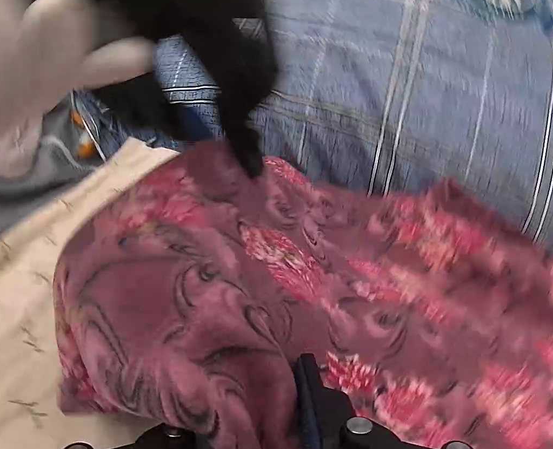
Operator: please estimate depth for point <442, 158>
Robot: That's 25.6 cm.
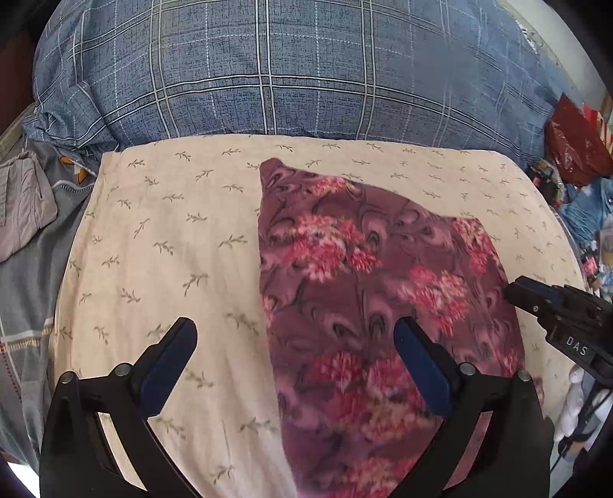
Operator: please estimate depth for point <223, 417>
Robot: That's 12.5 cm.
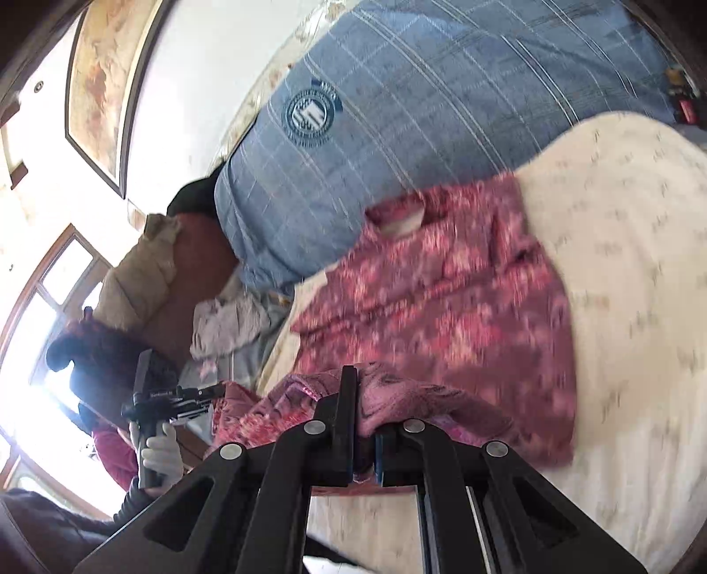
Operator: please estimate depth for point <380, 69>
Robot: That's 33.8 cm.
